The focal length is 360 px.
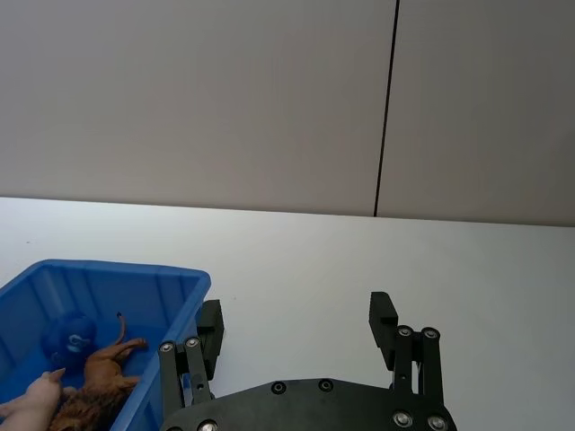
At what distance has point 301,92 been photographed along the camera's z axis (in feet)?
1.615

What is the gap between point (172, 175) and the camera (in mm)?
583

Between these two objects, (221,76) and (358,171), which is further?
(358,171)

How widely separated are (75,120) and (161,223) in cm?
21.2

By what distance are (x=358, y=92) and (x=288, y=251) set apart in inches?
9.36

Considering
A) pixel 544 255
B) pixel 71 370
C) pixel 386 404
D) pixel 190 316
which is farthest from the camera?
pixel 544 255

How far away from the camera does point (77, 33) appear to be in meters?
0.490

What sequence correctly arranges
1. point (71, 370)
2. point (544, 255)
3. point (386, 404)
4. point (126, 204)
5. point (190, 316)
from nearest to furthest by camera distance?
point (386, 404)
point (190, 316)
point (71, 370)
point (544, 255)
point (126, 204)

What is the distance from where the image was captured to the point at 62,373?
0.283 metres

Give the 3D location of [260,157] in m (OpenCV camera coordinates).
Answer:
(-0.041, -0.090, 0.549)

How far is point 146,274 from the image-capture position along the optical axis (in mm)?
328

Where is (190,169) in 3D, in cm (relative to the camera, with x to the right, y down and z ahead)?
(-15.6, -7.6, 57.3)

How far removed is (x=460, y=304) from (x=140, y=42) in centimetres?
52.8

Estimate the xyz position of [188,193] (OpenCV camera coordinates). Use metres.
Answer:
(-0.165, -0.038, 0.596)

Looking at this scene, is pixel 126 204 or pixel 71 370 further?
pixel 126 204

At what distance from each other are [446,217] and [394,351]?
0.461 meters

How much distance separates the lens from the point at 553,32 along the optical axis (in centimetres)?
41.3

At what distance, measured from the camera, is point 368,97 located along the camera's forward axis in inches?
19.01

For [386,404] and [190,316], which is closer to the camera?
[386,404]

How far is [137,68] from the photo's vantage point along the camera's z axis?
503mm

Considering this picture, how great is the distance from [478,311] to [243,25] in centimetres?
44.8

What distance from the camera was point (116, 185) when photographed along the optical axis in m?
0.605

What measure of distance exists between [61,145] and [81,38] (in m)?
0.180
